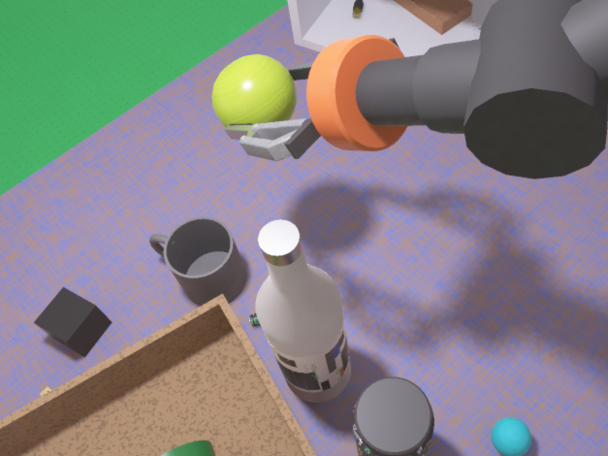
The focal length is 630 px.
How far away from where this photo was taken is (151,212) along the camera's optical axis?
858 millimetres

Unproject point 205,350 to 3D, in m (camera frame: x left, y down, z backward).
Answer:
(0.115, 0.143, -0.744)

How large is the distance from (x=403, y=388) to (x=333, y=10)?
661mm

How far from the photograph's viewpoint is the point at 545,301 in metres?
0.73

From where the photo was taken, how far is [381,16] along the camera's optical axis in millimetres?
983

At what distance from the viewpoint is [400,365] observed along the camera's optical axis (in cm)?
71.0

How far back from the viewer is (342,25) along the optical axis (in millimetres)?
982

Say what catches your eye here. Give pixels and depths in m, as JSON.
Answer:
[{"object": "bottle", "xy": [302, 317], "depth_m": 0.525}, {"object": "jar", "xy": [393, 422], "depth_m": 0.546}, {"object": "ball", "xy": [511, 437], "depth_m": 0.619}, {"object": "mug", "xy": [201, 256], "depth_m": 0.809}]

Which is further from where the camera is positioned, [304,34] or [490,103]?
[304,34]

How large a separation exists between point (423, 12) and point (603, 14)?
69.0 centimetres

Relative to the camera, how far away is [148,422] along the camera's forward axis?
2.323 feet

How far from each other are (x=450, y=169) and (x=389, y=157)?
8.4 centimetres

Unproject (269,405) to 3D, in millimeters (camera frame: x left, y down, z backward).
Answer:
(38, 196, -702)

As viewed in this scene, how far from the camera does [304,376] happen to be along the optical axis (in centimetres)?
62.2

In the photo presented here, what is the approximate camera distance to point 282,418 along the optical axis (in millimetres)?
692

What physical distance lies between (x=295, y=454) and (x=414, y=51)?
59.6cm
